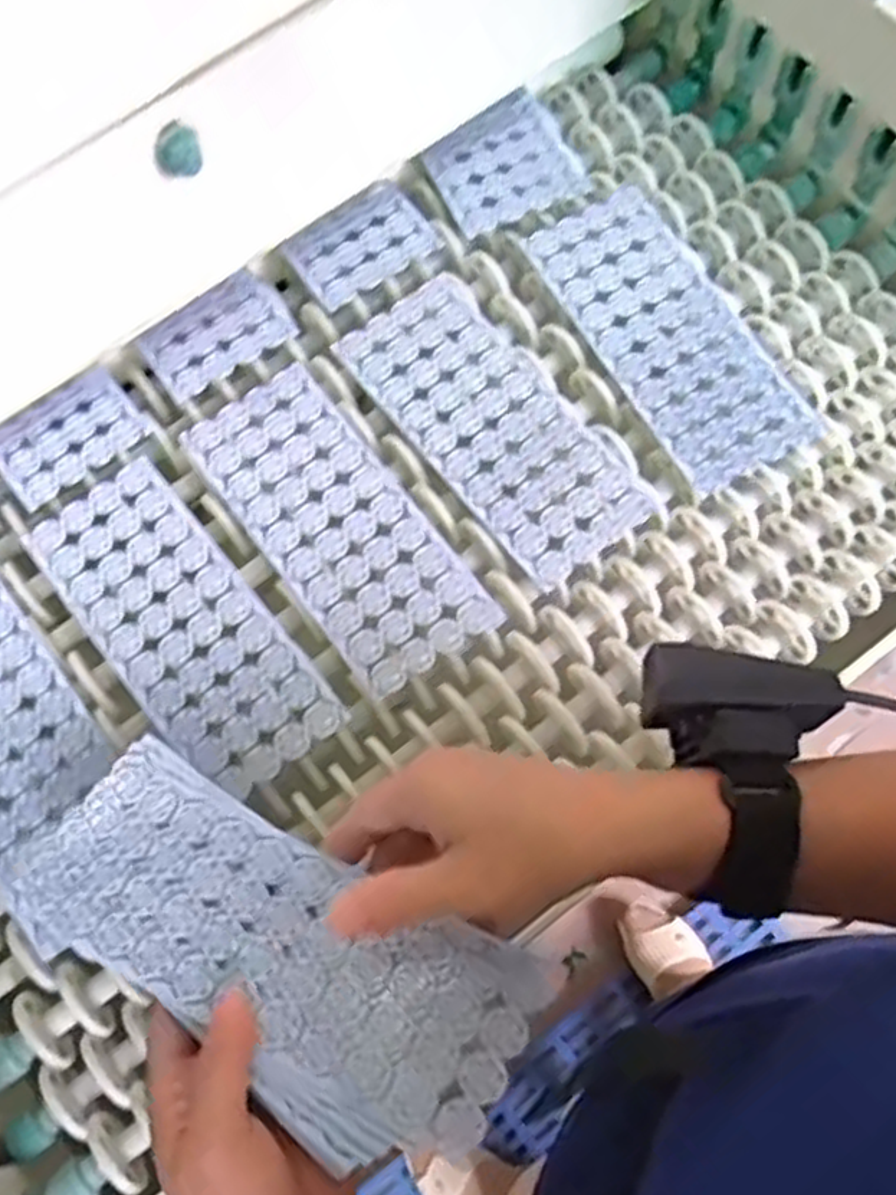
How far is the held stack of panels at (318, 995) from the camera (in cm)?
40.4
